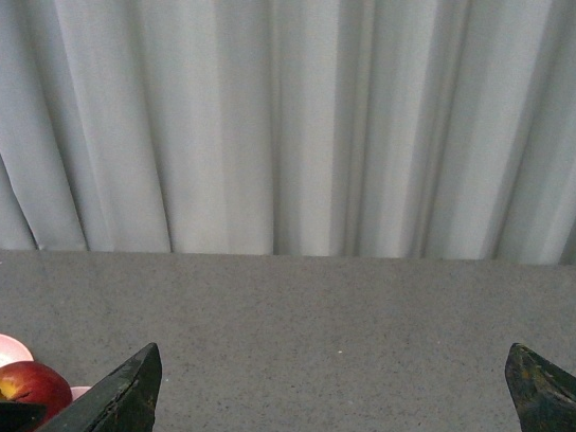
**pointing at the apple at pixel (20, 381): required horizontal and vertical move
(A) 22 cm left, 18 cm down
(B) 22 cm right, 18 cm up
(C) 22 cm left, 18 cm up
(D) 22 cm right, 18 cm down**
A

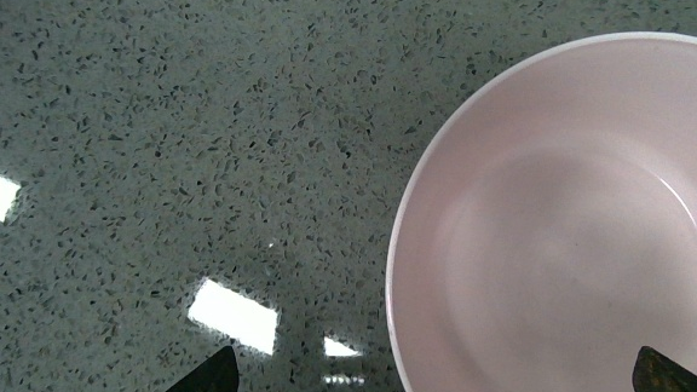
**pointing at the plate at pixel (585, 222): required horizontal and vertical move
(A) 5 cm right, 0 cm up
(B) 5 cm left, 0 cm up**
A

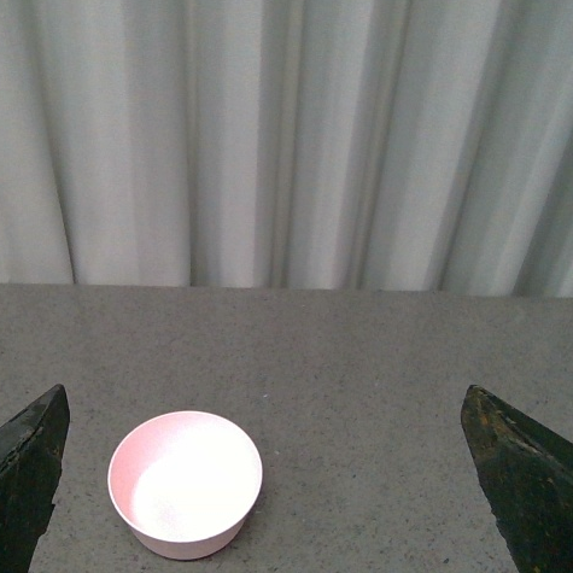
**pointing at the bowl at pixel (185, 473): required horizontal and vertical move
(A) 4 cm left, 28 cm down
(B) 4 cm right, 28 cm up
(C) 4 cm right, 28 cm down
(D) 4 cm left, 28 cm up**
A

